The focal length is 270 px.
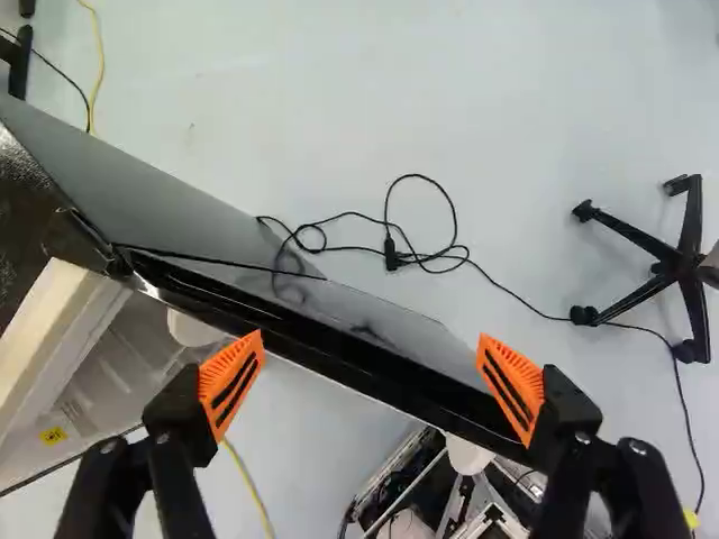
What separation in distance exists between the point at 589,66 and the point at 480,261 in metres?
0.862

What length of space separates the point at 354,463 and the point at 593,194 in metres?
1.347

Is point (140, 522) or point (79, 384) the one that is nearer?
point (79, 384)

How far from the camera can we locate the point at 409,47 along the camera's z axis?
1.083 meters

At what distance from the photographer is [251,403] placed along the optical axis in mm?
1081

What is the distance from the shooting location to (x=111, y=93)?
1.251 metres

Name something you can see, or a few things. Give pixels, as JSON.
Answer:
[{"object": "dark door", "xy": [326, 337]}]

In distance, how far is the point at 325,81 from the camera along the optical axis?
112.0 cm

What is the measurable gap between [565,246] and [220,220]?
1125 mm

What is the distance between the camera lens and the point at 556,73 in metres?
1.008

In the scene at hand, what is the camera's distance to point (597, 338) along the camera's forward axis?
95.4 centimetres

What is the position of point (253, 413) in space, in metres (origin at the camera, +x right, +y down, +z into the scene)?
(-0.475, 0.532, 1.078)

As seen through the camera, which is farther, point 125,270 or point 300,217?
point 300,217

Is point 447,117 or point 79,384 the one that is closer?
point 79,384

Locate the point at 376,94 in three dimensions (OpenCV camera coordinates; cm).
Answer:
(2.3, -76.7, 109.0)

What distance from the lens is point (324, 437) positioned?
1040 millimetres

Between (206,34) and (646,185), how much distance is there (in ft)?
6.430

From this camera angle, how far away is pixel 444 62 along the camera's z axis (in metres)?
1.063
